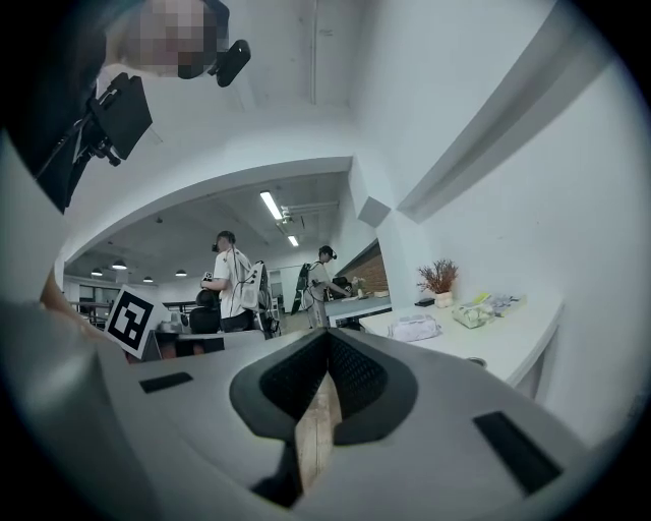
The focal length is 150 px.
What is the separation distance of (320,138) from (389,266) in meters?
1.401

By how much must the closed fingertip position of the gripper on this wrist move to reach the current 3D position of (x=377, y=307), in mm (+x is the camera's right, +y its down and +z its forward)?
(484, 431, 1294)

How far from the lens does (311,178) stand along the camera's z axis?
9.305 ft

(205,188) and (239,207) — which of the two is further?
(239,207)

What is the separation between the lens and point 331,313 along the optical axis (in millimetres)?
1437

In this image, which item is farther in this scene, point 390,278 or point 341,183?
point 341,183

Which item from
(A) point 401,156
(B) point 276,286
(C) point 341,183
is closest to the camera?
(A) point 401,156

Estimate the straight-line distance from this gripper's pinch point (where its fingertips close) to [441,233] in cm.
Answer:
105.6

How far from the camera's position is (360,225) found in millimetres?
2120

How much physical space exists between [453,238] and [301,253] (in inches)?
175.07

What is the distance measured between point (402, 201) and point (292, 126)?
1418mm

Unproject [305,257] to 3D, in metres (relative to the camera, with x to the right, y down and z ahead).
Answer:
(-0.708, 0.023, 4.881)

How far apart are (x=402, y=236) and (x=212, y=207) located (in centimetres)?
394.1

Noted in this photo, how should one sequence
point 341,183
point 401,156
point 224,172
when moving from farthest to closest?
point 341,183, point 224,172, point 401,156

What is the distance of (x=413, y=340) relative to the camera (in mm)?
442

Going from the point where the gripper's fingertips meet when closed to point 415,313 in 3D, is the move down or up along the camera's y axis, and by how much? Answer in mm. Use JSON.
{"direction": "down", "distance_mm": 256}

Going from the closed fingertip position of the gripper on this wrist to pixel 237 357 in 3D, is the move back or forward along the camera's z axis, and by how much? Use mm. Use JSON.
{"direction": "back", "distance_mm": 50}

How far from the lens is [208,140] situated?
132.9cm

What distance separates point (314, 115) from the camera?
55.30 inches

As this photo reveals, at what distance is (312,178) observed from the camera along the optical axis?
2843mm

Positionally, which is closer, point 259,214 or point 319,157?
point 319,157

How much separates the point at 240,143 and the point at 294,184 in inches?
66.14

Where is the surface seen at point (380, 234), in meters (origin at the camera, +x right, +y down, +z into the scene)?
(0.488, -0.209, 1.374)

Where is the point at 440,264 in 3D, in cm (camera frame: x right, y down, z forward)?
(60.1, 3.6, 71.7)

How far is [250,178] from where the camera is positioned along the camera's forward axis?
1374mm

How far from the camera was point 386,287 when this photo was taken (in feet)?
6.167

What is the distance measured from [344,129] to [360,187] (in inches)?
30.15
